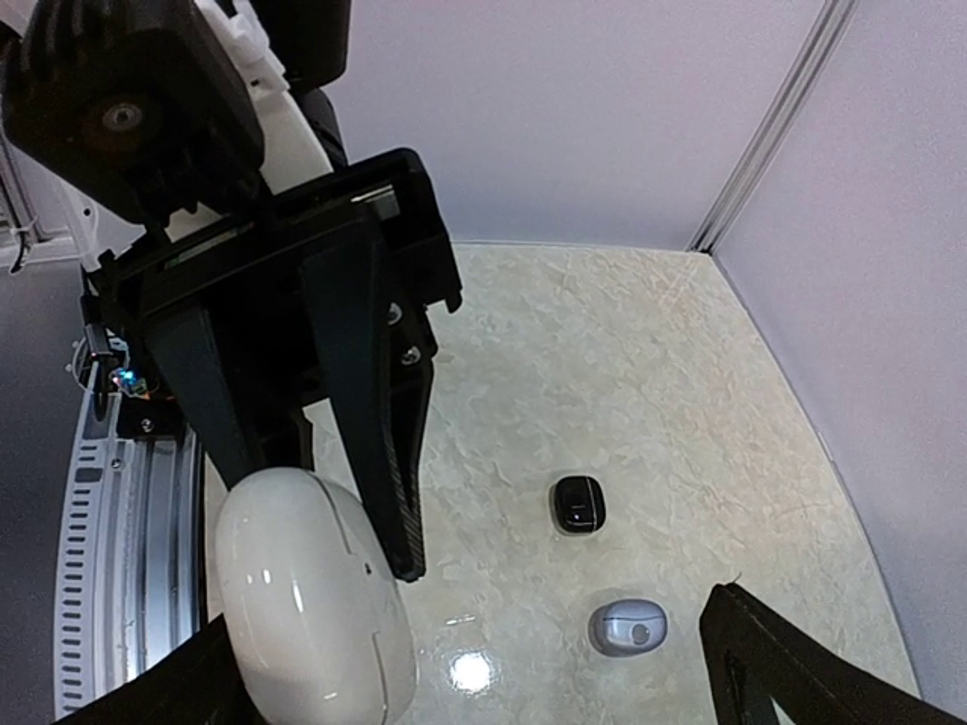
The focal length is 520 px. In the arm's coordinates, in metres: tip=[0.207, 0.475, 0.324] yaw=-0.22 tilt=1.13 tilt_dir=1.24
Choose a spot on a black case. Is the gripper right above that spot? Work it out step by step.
Black case: at (577, 503)
Spot straight below the gripper: (402, 690)
Error right in the picture ≈ 0.144 m
Error up in the picture ≈ 0.160 m
Picture right, in the arm's axes = (cos(yaw), sin(yaw)) = (cos(-0.22), sin(-0.22)) = (0.976, -0.218)
Picture up, in the arm's axes = (-sin(yaw), cos(yaw)) = (0.218, 0.976)
Move = error right · picture right + error up · picture up = 0.144 · (0.976, -0.218) + 0.160 · (0.218, 0.976) = (0.175, 0.125) m
Target = tip + move = (0.207, 0.475) + (0.175, 0.125) = (0.382, 0.600) m
Length of the move = √(0.175² + 0.125²) = 0.215 m
Lined up (within 0.02 m)? 0.215 ≥ 0.02, so no
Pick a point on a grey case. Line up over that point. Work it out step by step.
Grey case: at (629, 626)
Spot straight below the gripper: (402, 690)
Error right in the picture ≈ 0.179 m
Error up in the picture ≈ 0.047 m
Picture right, in the arm's axes = (cos(yaw), sin(yaw)) = (cos(-0.22), sin(-0.22)) = (0.976, -0.218)
Picture up, in the arm's axes = (-sin(yaw), cos(yaw)) = (0.218, 0.976)
Move = error right · picture right + error up · picture up = 0.179 · (0.976, -0.218) + 0.047 · (0.218, 0.976) = (0.185, 0.007) m
Target = tip + move = (0.207, 0.475) + (0.185, 0.007) = (0.392, 0.482) m
Length of the move = √(0.185² + 0.007²) = 0.185 m
Already lined up (within 0.02 m)? 0.185 ≥ 0.02, so no
